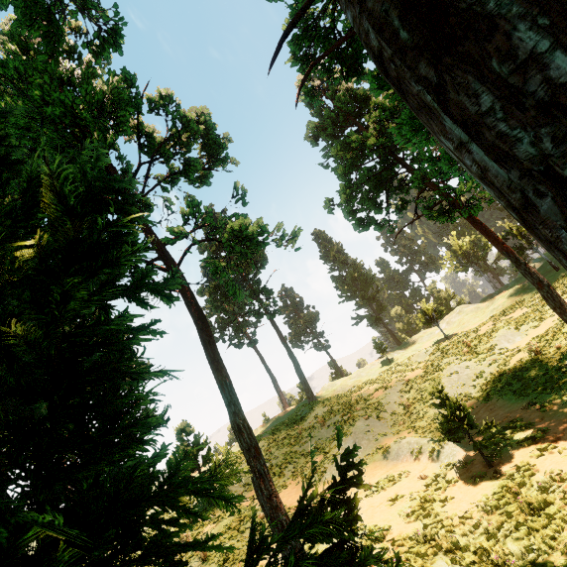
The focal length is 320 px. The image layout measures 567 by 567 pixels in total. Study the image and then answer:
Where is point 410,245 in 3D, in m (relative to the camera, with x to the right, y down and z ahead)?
(26.88, -7.95, 67.19)

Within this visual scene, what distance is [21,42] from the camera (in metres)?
10.6

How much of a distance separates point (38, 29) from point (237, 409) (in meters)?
11.7

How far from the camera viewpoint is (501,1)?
1268 mm

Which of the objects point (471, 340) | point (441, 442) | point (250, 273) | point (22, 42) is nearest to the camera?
point (22, 42)

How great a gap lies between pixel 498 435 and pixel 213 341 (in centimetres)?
1318

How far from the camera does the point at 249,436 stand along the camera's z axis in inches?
378

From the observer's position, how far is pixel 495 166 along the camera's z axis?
4.74 feet

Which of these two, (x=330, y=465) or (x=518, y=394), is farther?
(x=330, y=465)

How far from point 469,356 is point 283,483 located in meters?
16.9

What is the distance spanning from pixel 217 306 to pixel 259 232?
106 ft

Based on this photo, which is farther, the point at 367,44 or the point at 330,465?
the point at 330,465

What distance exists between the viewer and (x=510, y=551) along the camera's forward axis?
771 centimetres

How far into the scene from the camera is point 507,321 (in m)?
27.2

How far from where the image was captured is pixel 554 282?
100 ft

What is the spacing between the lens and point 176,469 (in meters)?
1.93

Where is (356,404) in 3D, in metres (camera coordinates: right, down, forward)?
(6.23, 10.45, 26.98)

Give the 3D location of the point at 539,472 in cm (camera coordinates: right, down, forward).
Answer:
(834, 616, 1021)

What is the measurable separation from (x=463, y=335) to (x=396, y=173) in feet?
60.7

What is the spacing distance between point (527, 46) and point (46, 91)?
41.4 feet

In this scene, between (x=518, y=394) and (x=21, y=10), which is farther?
(x=518, y=394)

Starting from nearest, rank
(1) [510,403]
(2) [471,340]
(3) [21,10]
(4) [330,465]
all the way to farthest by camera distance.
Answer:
(3) [21,10] < (1) [510,403] < (4) [330,465] < (2) [471,340]

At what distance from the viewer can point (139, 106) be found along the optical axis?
1032cm
